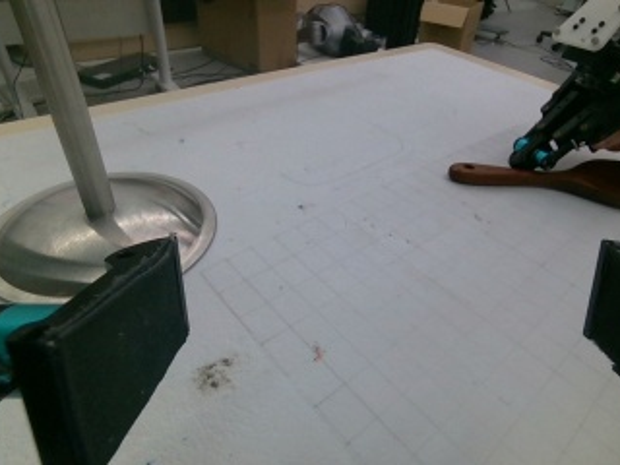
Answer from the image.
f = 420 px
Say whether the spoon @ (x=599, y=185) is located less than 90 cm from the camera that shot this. yes
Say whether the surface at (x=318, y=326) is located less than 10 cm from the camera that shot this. no
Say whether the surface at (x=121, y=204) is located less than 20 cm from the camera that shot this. no
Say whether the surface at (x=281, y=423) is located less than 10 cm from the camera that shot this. no
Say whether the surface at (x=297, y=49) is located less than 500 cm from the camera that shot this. yes
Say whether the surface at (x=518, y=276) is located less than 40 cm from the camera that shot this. yes
